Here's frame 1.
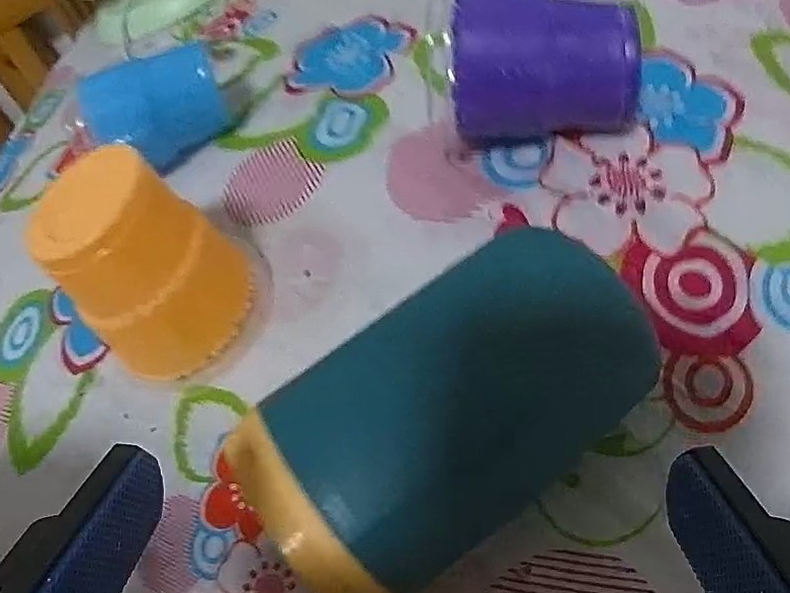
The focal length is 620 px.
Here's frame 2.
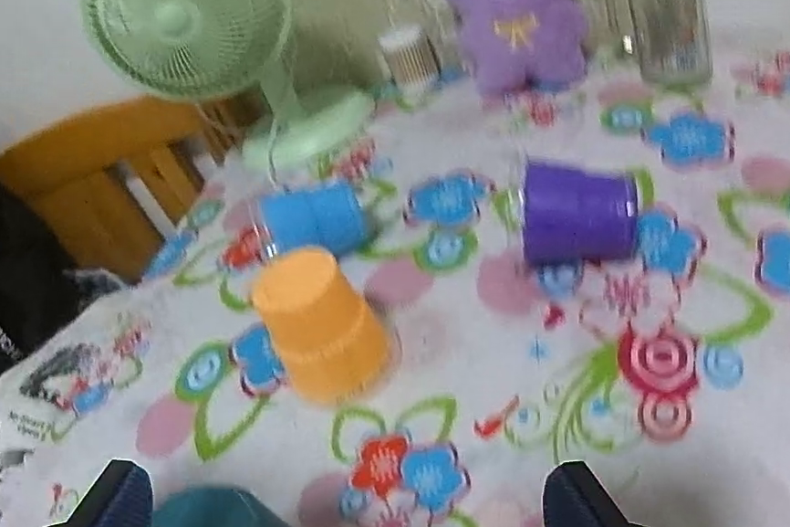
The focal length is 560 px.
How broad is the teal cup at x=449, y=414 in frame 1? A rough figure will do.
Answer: 6 cm
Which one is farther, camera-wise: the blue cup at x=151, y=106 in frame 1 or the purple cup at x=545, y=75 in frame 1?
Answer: The blue cup
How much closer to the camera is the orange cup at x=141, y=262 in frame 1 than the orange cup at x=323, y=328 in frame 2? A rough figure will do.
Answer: 12 cm
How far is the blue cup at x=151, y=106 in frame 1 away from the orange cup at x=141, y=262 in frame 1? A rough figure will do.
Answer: 13 cm
